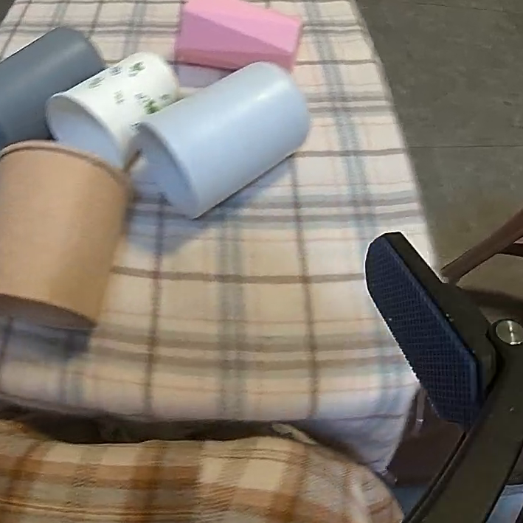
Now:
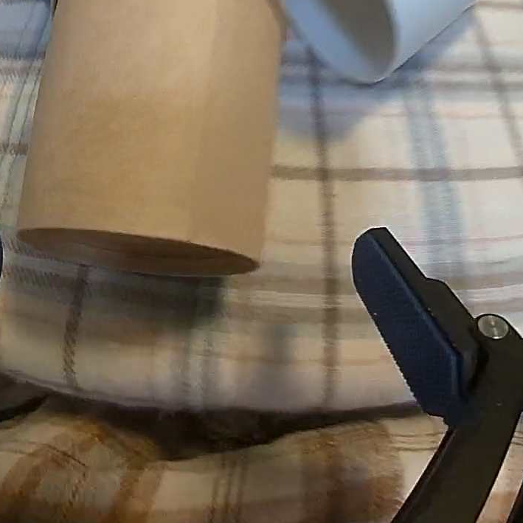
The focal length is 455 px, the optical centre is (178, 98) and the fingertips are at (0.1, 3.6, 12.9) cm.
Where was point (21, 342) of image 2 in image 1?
out of view
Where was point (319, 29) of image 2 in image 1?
[168, 180]
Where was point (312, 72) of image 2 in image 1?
[160, 208]
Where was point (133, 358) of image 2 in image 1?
[35, 374]
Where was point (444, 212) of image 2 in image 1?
[234, 303]
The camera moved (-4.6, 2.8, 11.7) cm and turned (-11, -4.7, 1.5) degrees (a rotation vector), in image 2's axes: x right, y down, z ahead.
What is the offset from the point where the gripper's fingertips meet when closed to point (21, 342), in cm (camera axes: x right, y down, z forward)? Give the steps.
Same point in image 1: out of view, so can't triangulate
Depth by eye: about 15.0 cm
Right of the camera: about -6.1 cm
Down from the camera: about 9.4 cm
From the fingertips = (right, down, depth) - fingertips = (-6.1, 9.4, 15.0) - (0.1, 3.6, 12.9) = (-6.2, 5.8, 2.1) cm
Between the fingers? no
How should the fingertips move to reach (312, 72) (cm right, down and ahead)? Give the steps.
Same point in image 1: (160, 208)
Lens distortion: small
Without the rotation = (160, 208) rotated by (11, 4.7, -1.5) degrees = (199, 119)
Parallax in x = 199 - 312 = -113 px
Pixels from centre = 199 - 178 = 21 px
Depth = (focal length * move right - pixels from centre * move ahead) / parallax = (455 * (-4.6) - 21 * 11.7) / (-113) = (-2093 - 245.7) / (-113) = -2338.7 / (-113) = 20.7 cm
Right of the camera: about 6.3 cm
Down from the camera: about -1.2 cm
From the fingertips = (right, down, depth) - fingertips = (6.3, -1.2, 20.7) - (0.1, 3.6, 12.9) = (6.2, -4.8, 7.8) cm
Between the fingers? no
